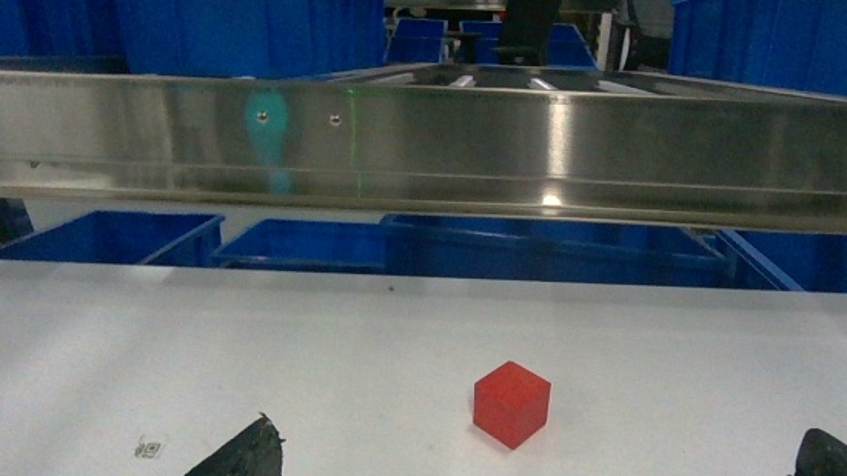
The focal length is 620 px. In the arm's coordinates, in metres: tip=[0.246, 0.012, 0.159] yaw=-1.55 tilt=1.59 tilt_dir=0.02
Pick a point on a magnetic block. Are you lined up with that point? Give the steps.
Magnetic block: pixel (512, 402)
Where the gripper would land, going straight down: below the picture
Gap right in the picture ≈ 0.010 m
Gap up in the picture ≈ 0.227 m
Picture right, in the arm's axes = (cos(yaw), sin(yaw)) = (cos(-1.55), sin(-1.55)) = (0.021, -1.000)
Picture up, in the arm's axes = (-sin(yaw), cos(yaw)) = (1.000, 0.021)
Move = gap right · picture right + gap up · picture up = 0.010 · (0.021, -1.000) + 0.227 · (1.000, 0.021) = (0.227, -0.005) m
Target = tip + move = (0.246, 0.012) + (0.227, -0.005) = (0.473, 0.007) m
Distance to move = √(0.227² + (-0.005)²) = 0.227 m
Lined up (within 0.02 m)? 0.227 ≥ 0.02, so no
